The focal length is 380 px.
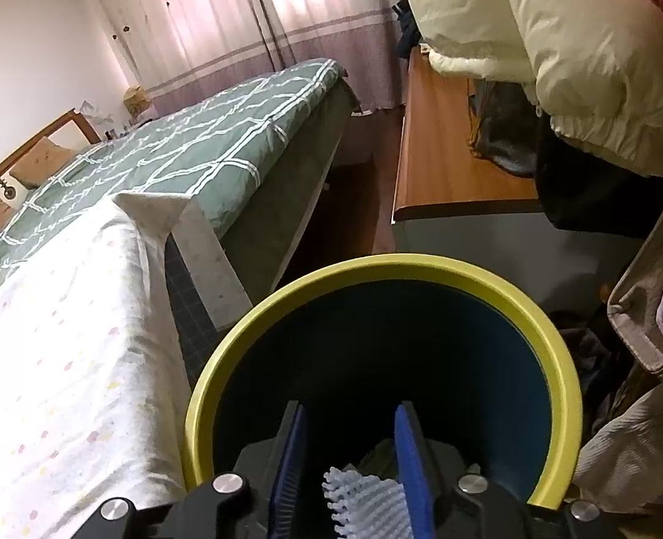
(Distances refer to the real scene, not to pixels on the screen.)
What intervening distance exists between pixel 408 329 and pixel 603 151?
0.196m

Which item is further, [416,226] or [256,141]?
[256,141]

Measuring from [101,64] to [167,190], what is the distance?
2964 millimetres

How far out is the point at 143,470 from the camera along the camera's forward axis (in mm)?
149

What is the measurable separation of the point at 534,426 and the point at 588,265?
1.544 feet

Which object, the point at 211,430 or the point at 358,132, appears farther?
the point at 358,132

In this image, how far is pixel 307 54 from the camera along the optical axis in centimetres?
250.1

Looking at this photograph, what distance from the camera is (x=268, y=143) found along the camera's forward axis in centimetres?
109.6

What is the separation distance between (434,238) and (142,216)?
0.422 m

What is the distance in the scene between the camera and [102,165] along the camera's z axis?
193.7cm

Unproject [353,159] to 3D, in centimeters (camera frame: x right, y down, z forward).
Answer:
(13.1, -68.4, 224.3)

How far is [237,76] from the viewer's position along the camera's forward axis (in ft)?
8.857

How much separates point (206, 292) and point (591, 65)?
55.2cm

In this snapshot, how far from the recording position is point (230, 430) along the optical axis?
235mm

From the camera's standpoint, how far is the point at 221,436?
8.81 inches

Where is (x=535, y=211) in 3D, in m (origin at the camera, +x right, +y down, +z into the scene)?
(0.301, -0.095, 0.499)

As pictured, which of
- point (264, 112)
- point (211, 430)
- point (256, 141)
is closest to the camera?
point (211, 430)

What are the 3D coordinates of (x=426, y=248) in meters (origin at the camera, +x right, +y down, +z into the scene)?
(0.150, -0.036, 0.582)

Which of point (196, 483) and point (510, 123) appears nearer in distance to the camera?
point (196, 483)

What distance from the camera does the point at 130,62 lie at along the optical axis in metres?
2.726

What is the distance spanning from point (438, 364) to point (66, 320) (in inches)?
13.06

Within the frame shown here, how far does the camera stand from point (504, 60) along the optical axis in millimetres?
211

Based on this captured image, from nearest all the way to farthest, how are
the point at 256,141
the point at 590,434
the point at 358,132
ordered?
the point at 590,434 < the point at 256,141 < the point at 358,132
